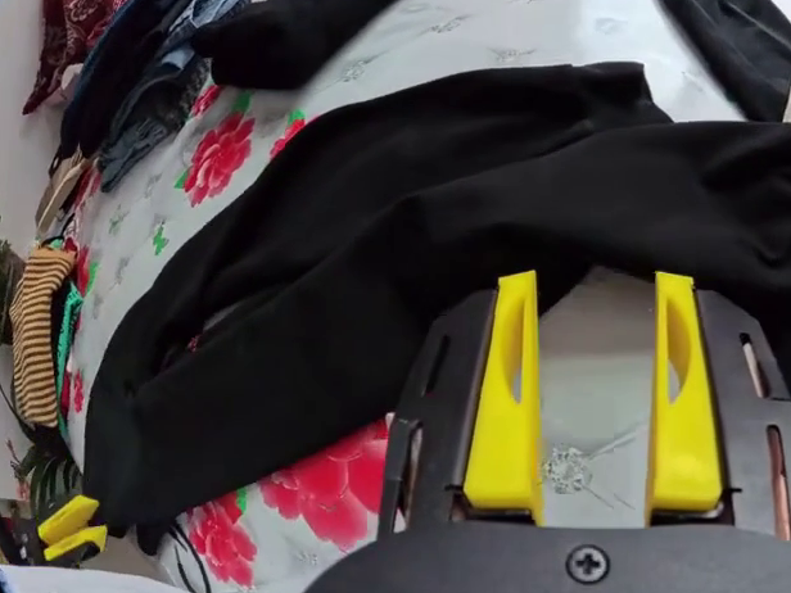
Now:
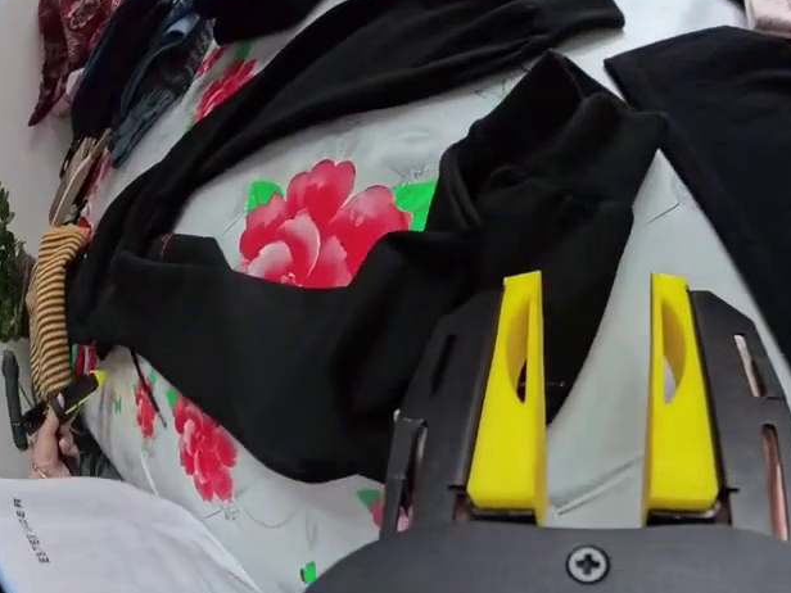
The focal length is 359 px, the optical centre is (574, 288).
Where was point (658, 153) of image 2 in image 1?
hidden
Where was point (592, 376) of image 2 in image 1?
hidden
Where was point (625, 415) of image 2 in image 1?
hidden
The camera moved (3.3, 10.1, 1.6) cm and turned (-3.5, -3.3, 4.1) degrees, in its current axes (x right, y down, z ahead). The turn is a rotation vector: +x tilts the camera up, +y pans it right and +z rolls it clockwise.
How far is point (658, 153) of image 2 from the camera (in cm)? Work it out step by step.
Same point in image 1: hidden, so can't triangulate
Depth by eye ~ 22.4 cm
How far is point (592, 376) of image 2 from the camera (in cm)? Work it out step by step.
Same point in image 1: hidden, so can't triangulate
Depth by eye ~ 19.7 cm
